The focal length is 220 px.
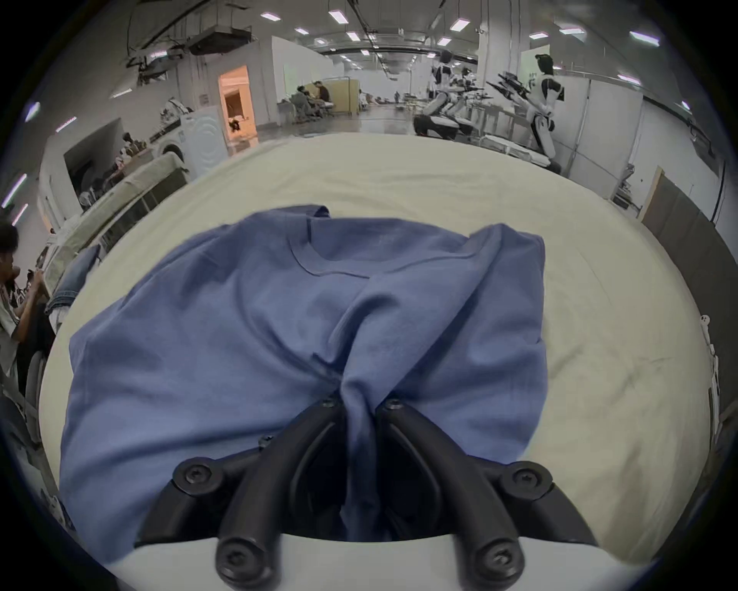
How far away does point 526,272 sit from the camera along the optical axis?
0.530 ft

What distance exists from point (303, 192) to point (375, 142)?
37.5 cm

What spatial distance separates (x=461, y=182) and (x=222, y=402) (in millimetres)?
400

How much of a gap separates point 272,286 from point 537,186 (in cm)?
55.3

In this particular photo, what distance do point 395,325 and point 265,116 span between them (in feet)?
24.483

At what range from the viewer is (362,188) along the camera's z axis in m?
0.265

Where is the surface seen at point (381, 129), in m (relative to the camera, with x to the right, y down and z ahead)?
(0.231, -3.246, 3.436)

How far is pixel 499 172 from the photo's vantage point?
1.231ft

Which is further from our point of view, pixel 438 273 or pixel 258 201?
pixel 258 201

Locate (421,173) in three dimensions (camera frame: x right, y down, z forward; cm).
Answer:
(8.5, -20.1, 31.4)

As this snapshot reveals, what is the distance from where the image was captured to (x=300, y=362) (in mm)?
145

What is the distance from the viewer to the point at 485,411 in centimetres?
11.9

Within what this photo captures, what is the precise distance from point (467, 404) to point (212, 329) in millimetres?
214

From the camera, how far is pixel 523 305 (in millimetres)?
149

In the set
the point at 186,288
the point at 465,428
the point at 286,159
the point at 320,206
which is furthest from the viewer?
the point at 286,159

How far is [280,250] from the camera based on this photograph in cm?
20.8

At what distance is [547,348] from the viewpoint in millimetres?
116

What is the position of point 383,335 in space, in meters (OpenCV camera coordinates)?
(0.009, 0.024, 0.135)

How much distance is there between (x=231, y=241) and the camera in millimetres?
204

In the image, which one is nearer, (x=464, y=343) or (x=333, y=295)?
(x=464, y=343)

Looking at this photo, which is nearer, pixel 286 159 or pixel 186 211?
pixel 186 211

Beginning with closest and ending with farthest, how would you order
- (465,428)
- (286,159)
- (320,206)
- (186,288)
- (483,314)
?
1. (465,428)
2. (483,314)
3. (186,288)
4. (320,206)
5. (286,159)

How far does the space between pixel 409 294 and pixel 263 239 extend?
165 mm
